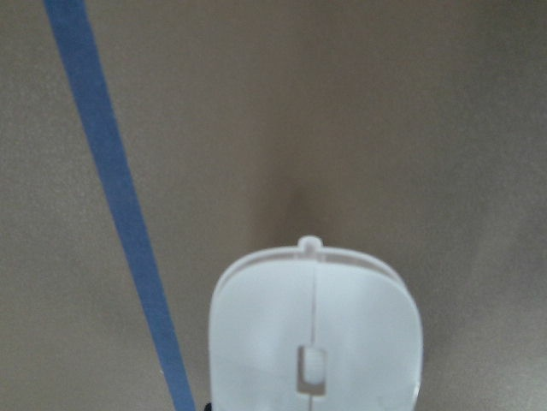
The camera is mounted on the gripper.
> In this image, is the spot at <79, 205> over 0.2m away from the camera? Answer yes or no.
No
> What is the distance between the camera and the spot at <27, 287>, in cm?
It's about 15.2cm away.
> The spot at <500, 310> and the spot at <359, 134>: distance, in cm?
Just about 9.5cm.
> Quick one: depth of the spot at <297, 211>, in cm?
Approximately 13.1cm.
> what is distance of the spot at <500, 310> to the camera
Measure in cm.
Approximately 15.3cm.
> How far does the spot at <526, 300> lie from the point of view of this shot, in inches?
Maybe 5.9in.
